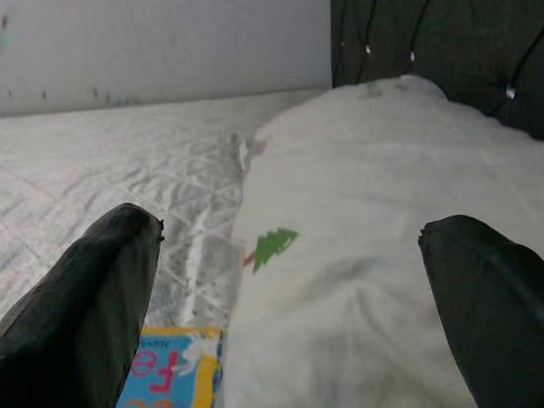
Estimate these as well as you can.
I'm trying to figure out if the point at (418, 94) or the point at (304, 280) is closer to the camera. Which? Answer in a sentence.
The point at (304, 280) is the nearer one.
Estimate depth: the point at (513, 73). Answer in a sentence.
Its depth is about 453 millimetres.
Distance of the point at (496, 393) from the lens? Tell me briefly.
Estimated at 76 millimetres.
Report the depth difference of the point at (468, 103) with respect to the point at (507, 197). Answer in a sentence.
The point at (468, 103) sits 290 millimetres further back.
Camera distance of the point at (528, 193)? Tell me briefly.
Looks like 257 millimetres.
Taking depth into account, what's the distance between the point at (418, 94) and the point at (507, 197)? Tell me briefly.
~265 millimetres
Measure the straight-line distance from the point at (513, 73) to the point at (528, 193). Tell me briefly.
Roughly 262 millimetres in a straight line.
